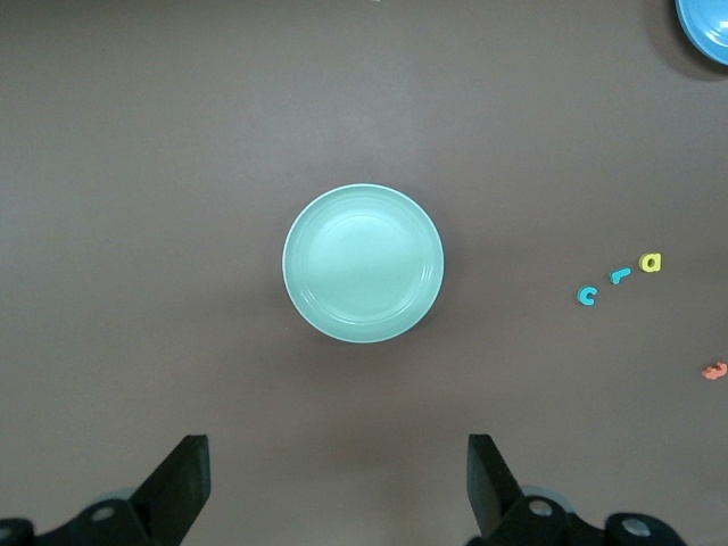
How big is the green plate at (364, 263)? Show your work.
True size ≈ 19.8 cm
Edge pixels: (282, 263), (444, 263)
Size in pixels = 444 − 282 = 162 px
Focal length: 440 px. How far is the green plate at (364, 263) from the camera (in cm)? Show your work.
Distance = focal length × true size ÷ size in pixels = 440 × 19.8 ÷ 162 = 53.8 cm
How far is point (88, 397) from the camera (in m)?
0.58
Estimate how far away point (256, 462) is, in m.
0.60
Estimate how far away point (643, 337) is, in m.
0.60
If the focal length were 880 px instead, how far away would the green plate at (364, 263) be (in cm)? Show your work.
Distance = focal length × true size ÷ size in pixels = 880 × 19.8 ÷ 162 = 107.6 cm
